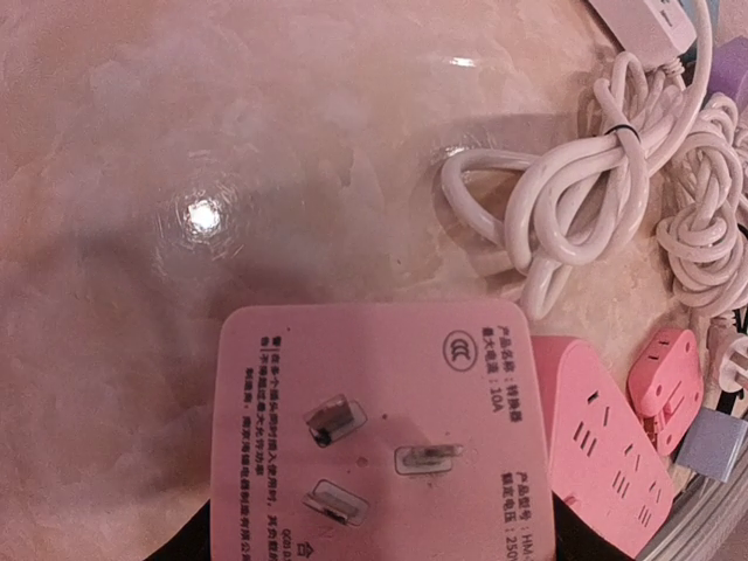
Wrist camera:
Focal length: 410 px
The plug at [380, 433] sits 0.038 m from the gripper's fingertips.
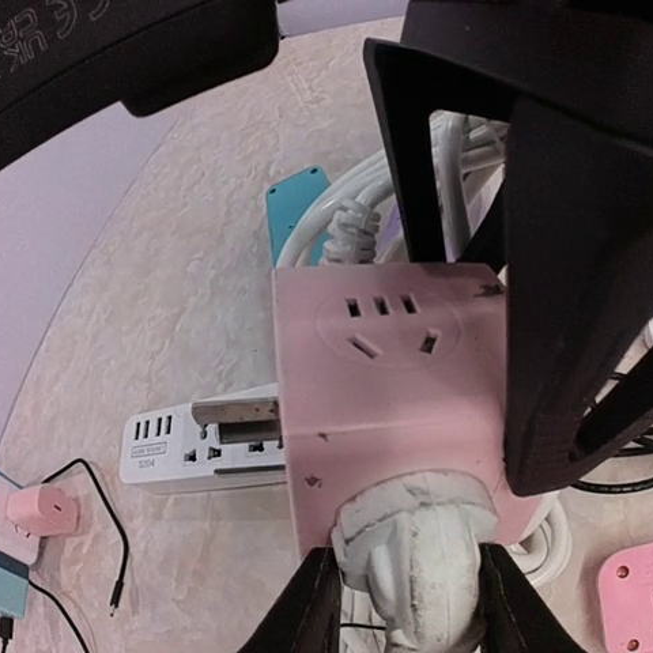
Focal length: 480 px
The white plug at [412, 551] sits 0.022 m from the gripper's fingertips.
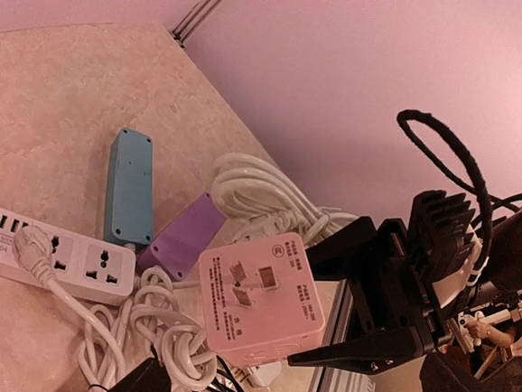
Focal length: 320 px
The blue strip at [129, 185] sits 0.313 m from the gripper's fingertips.
